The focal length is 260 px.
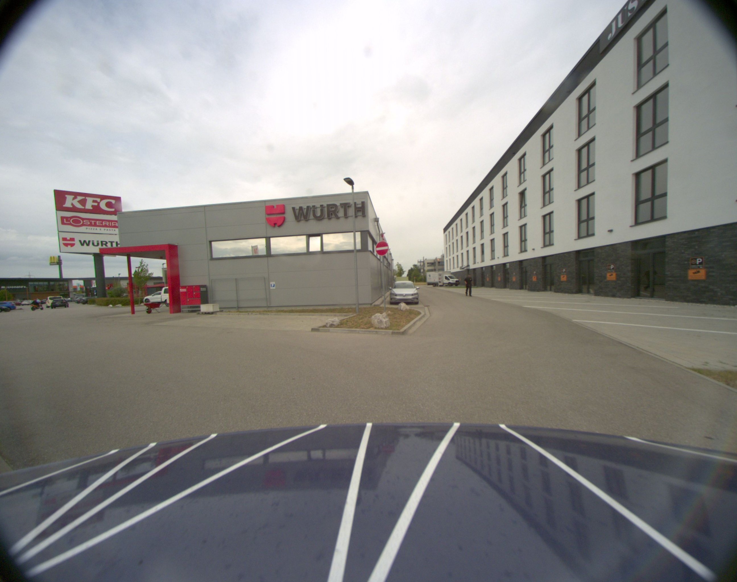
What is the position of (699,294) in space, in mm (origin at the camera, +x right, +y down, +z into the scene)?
(12631, 28, 9937)

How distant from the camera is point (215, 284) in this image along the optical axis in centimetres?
1623

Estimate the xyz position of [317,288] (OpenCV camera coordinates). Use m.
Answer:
(-3.11, -0.32, 15.44)

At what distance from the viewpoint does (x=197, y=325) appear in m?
11.7

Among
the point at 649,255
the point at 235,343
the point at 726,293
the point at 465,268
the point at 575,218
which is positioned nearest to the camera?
the point at 235,343

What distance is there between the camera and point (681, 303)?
1058cm

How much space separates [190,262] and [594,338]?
19873 millimetres

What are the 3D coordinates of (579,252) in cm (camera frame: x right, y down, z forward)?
(1331, -261, 1645)

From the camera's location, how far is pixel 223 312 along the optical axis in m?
16.3

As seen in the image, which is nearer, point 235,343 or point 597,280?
point 235,343

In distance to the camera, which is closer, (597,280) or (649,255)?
(649,255)

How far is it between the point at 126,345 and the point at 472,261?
137ft

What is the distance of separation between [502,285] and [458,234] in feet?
79.4

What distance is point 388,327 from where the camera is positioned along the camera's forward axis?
8.66 m

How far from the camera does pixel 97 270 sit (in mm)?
47059

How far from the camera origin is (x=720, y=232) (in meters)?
9.18

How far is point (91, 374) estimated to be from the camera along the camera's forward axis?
5.55m

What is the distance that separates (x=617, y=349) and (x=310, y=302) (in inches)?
526

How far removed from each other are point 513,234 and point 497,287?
23.7 feet

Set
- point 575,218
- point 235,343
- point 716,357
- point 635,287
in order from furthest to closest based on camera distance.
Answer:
point 575,218, point 635,287, point 235,343, point 716,357

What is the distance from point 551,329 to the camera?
7.75 metres

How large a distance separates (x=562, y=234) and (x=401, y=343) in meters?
18.0

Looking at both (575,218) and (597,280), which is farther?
(575,218)
